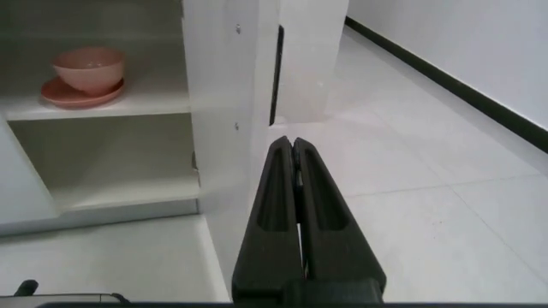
Input: Find the distance between point (289, 124) and the camera.
Output: Approx. 1.33 m.
Input: How far is point (537, 234) from me, looking through this camera?
Output: Approx. 0.95 m.
Input: In this picture, how far from the camera is point (492, 117)?
Output: Approx. 1.59 m.
Input: Which object, point (509, 86) or point (483, 179), has more distance to the camera?
Output: Point (509, 86).
Input: Find the distance between point (492, 117) and point (509, 86).
Output: Approx. 0.18 m.
Input: Find the distance between point (131, 174) and the camera.
Output: Approx. 0.82 m.
Input: How far apart are point (537, 234) and point (131, 174) in real space, point to point?
Output: Approx. 1.34 m.
Input: How far back from the lens is point (348, 68)?
Output: Approx. 1.87 m.
